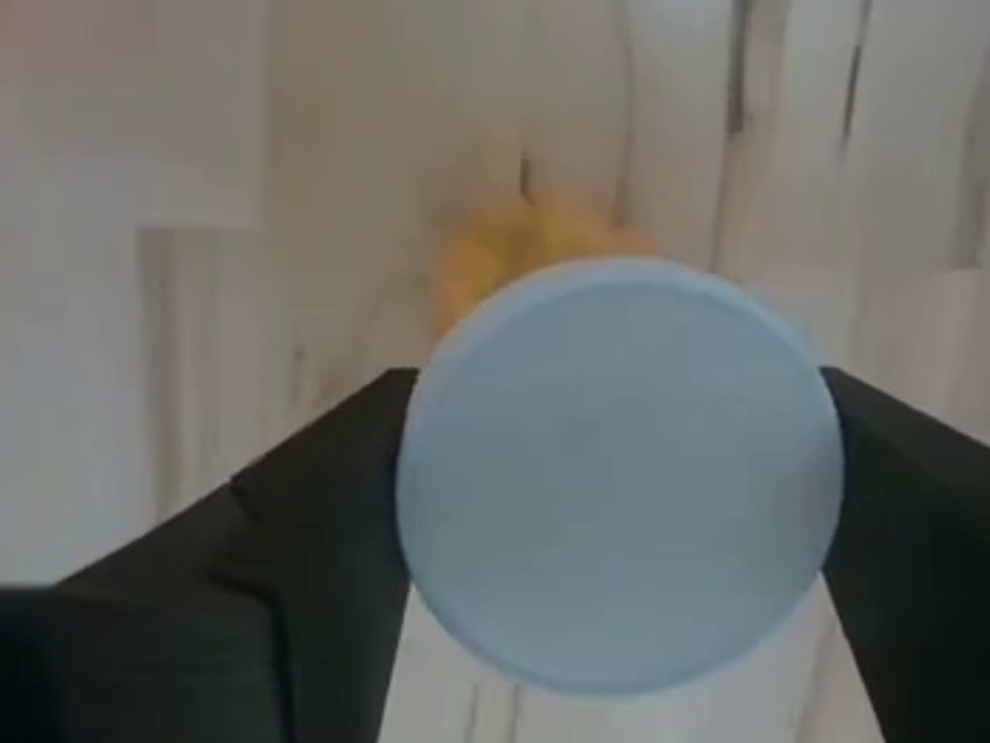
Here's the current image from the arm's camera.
How far apart are the jaw tips and the white cap (mm)? Answer: 21 mm
